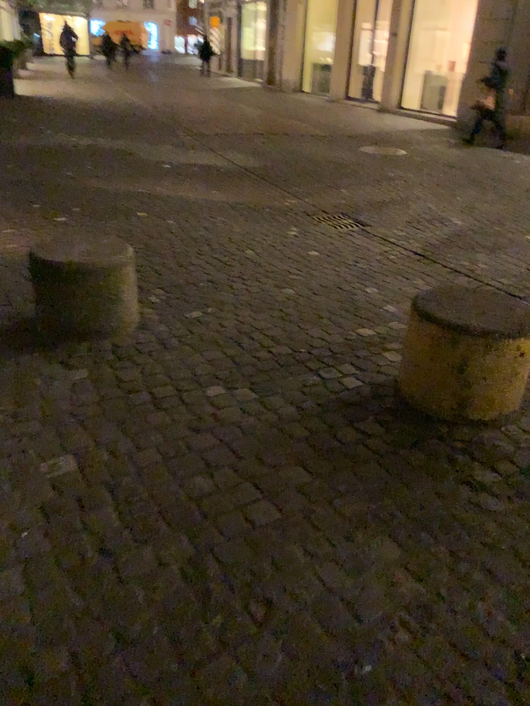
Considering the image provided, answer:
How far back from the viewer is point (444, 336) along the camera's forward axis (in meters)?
2.24

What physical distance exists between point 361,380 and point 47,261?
1586mm

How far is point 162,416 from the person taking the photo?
2289 mm

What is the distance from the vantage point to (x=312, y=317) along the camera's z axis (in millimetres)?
3311

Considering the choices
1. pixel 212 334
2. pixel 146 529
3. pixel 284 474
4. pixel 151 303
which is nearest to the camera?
pixel 146 529

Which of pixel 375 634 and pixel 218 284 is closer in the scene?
pixel 375 634

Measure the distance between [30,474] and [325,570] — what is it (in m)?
1.03

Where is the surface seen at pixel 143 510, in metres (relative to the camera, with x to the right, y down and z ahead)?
(-0.37, 0.51, 1.80)

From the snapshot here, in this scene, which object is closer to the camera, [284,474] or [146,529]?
[146,529]

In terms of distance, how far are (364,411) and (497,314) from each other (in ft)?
2.10

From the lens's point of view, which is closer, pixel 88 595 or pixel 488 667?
pixel 488 667

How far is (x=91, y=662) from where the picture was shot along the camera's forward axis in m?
1.34

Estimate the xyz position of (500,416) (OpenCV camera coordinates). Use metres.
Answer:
(0.92, 0.28, 2.28)

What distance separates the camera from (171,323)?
3.14 meters

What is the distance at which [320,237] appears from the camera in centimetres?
480

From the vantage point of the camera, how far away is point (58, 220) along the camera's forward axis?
488cm

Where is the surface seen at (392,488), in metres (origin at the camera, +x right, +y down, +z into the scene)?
(0.43, 0.48, 1.94)

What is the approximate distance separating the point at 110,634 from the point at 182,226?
385cm

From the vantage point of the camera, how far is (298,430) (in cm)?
224

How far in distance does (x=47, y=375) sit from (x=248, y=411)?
36.8 inches

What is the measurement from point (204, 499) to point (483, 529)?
862 millimetres

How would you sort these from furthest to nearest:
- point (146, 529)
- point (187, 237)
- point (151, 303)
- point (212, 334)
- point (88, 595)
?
point (187, 237)
point (151, 303)
point (212, 334)
point (146, 529)
point (88, 595)

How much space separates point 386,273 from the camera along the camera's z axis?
4.09 m
